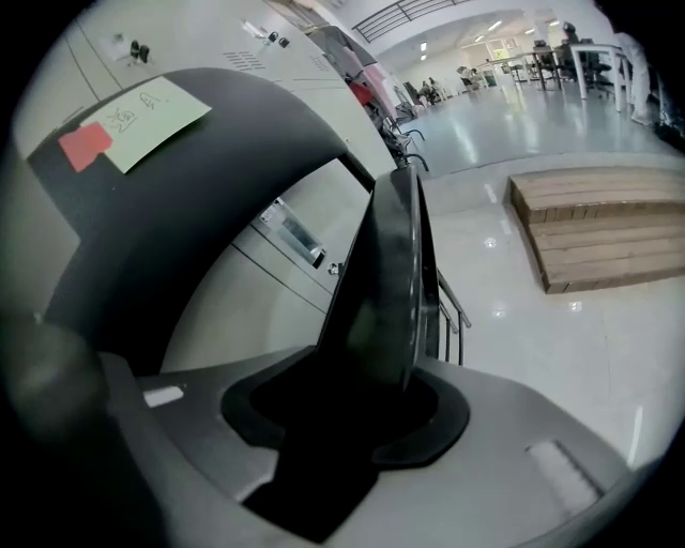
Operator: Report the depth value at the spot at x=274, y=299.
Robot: 0.18 m
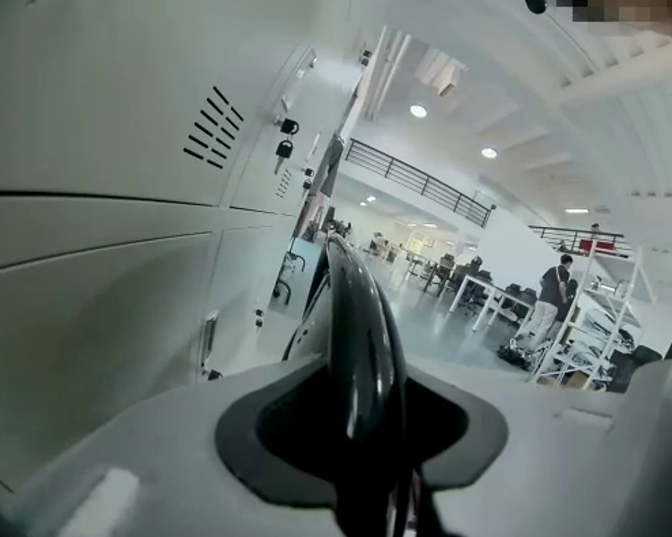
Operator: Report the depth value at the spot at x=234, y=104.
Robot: 0.15 m
